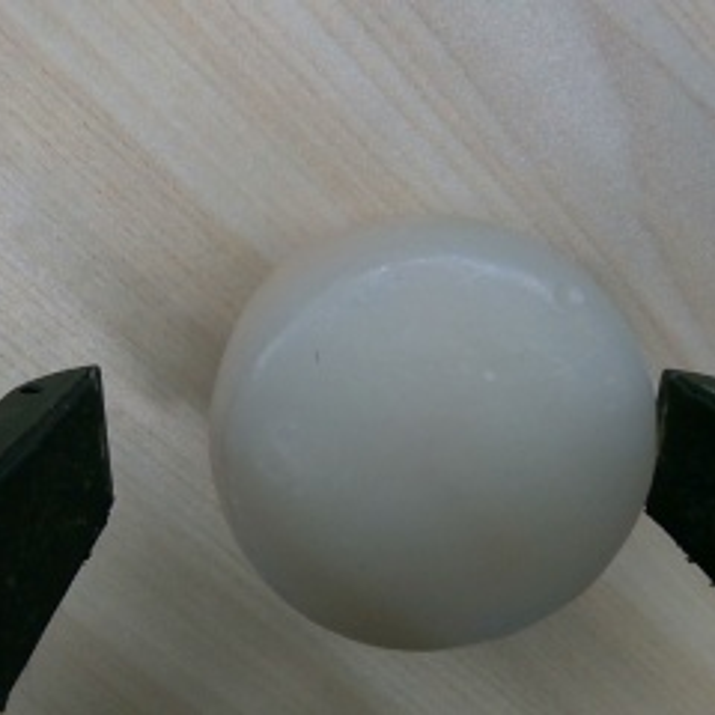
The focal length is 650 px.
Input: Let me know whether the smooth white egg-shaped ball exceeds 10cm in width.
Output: No.
